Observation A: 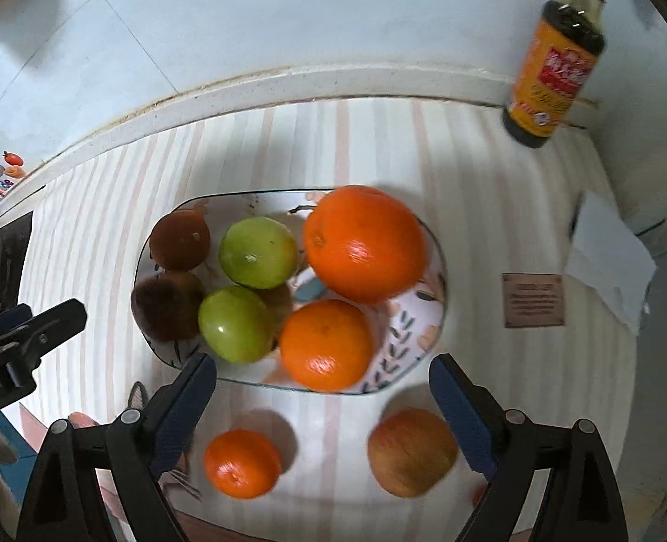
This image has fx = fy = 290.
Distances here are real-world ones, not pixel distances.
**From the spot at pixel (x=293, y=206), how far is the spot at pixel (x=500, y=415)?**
Around 0.214 m, point to point.

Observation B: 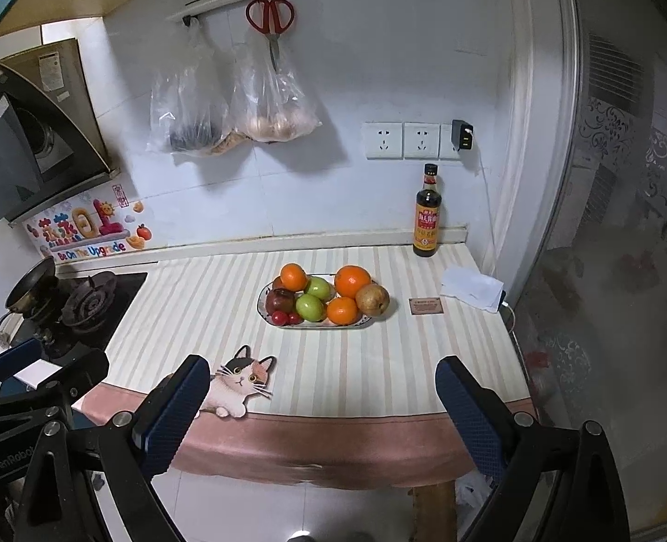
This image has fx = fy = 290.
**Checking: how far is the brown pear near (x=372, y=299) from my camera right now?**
Approximately 0.539 m.

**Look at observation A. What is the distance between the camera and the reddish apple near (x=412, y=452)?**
Estimated at 0.150 m.

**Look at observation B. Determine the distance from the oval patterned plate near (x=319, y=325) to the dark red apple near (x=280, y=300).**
Estimated: 0.095 m.

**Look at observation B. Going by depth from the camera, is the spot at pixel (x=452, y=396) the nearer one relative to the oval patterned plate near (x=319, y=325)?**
Yes.

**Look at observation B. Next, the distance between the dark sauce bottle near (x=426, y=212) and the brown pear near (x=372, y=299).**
Somewhere around 0.276 m.

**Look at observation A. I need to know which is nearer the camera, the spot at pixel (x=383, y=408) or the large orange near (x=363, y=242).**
The nearer one is the large orange near (x=363, y=242).

